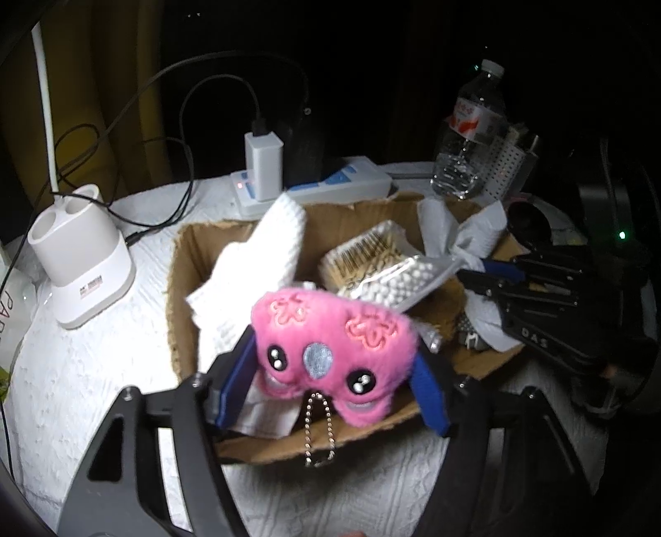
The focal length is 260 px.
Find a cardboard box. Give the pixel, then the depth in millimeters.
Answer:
(185, 264), 143 millimeters

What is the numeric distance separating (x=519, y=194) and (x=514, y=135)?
125mm

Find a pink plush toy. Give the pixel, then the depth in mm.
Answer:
(330,347), 94 mm

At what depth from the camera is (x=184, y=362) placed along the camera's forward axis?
0.322 ft

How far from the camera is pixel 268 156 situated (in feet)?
0.681

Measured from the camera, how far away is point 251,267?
14.4 centimetres

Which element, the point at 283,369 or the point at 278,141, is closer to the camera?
the point at 283,369

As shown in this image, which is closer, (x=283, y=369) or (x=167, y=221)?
(x=283, y=369)

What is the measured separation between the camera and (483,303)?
17.0cm

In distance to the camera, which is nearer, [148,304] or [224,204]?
[148,304]

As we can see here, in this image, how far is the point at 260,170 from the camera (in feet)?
0.703

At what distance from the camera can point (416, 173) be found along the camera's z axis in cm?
38.5

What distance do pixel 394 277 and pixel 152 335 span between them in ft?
0.594

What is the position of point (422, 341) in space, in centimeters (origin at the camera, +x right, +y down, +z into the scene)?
(4.0, 3.2, 10.3)

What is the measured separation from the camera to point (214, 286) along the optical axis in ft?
0.444

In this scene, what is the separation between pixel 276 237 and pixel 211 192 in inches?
7.16

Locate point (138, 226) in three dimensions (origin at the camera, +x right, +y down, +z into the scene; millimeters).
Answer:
(-209, -45, 217)

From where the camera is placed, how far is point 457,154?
0.301m

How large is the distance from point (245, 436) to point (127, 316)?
0.151m

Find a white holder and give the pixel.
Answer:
[78, 256]
